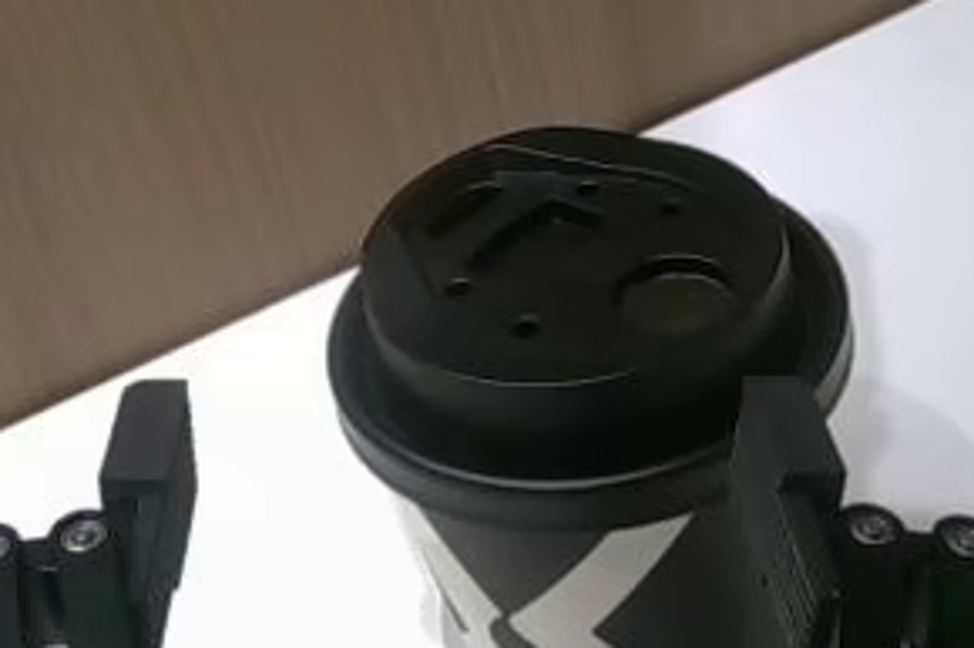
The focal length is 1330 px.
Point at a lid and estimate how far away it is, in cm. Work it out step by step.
Position in the image: (565, 303)
Edge pixels: (334, 327), (848, 327)
Apparent size = 848 - 334 = 514 px
Real size ~ 8.6 cm
Distance = focal length * real size / apparent size = 1330 * 8.6 / 514 = 22.3 cm
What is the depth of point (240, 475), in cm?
36.0
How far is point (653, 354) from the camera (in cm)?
19.6
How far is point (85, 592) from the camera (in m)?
0.148
